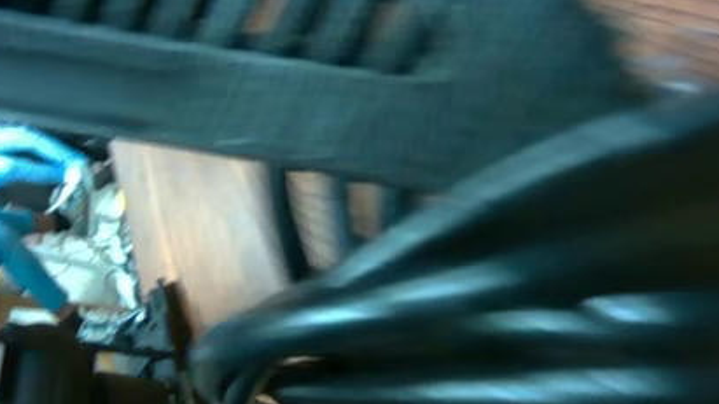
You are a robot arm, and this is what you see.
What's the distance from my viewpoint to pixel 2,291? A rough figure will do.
About 183 centimetres.
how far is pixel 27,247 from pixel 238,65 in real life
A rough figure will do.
About 213 centimetres.
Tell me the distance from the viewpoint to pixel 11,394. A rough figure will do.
About 33 centimetres.
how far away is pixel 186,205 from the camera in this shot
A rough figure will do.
About 61 centimetres.
